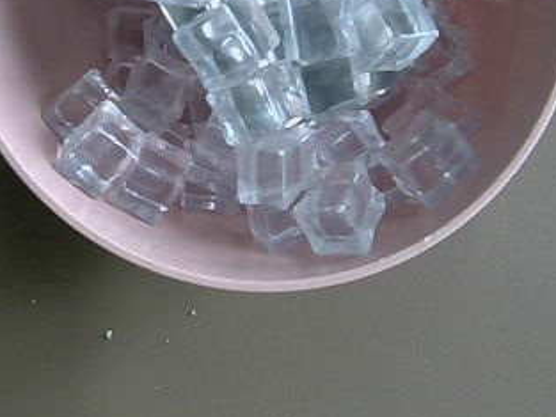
[request] Pixel (100, 313) closer than pixel (313, 139)? Reply YES or NO.
[reply] NO
[request] How far does pixel (551, 102) lie from the point of view of this shot? Tell me briefly.
[reply] The estimated depth of pixel (551, 102) from the camera is 10.5 in.
[request] Find the real distance, not the image one, between pixel (551, 102) and pixel (336, 240). Tell me briefly.
[reply] The estimated distance from pixel (336, 240) to pixel (551, 102) is 3.1 in.
[request] Has pixel (121, 243) got more than 23 in of space between it and the camera? Reply YES or NO.
[reply] NO
[request] Depth estimate for pixel (130, 165), please. Tell me briefly.
[reply] Pixel (130, 165) lies at roughly 11.2 in from the camera.
[request] Compute the depth of pixel (333, 176) in camera coordinates. Tell me briefly.
[reply] The camera sees pixel (333, 176) at a depth of 10.9 in.
